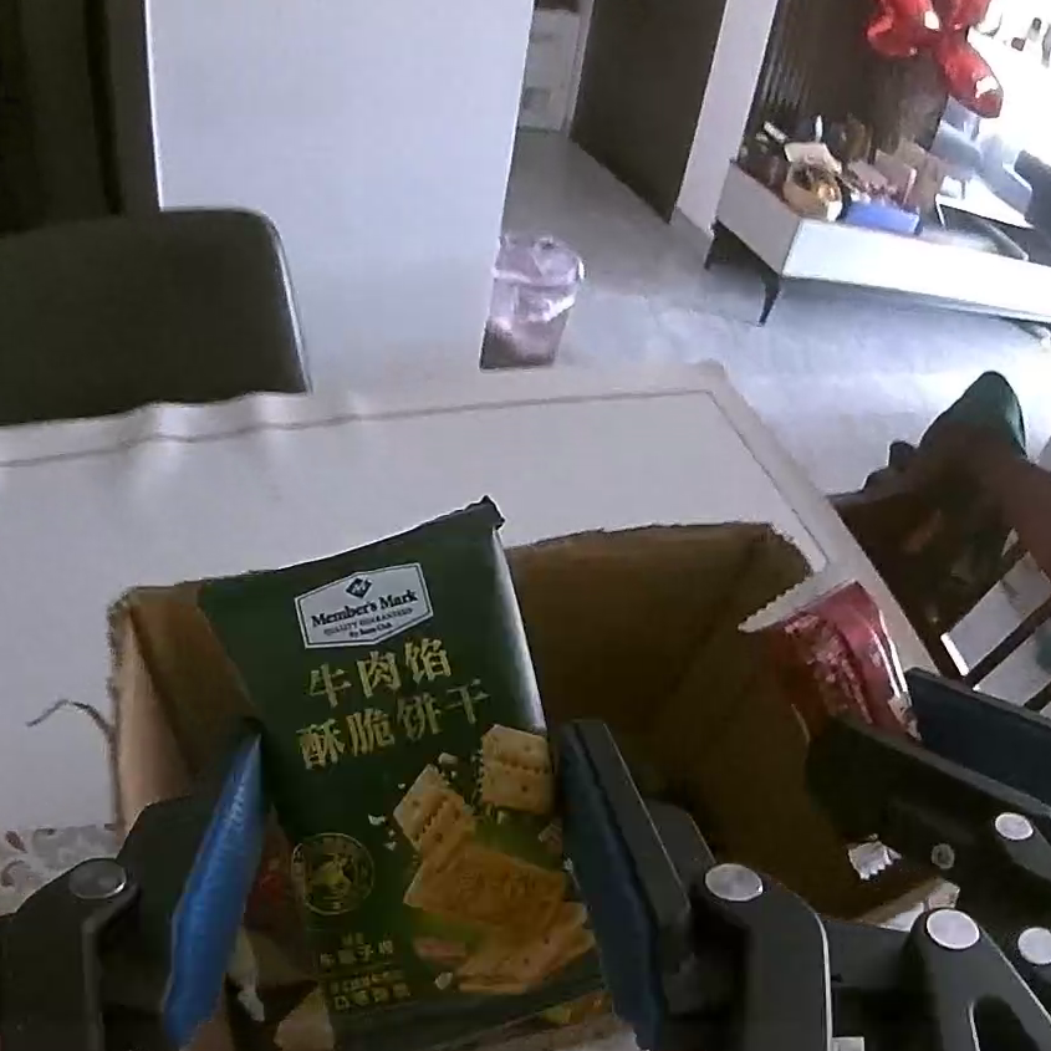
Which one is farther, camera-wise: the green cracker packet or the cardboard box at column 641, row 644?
the cardboard box
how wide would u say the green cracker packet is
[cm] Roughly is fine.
4 centimetres
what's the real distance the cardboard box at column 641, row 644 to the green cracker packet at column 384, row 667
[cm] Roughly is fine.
21 centimetres
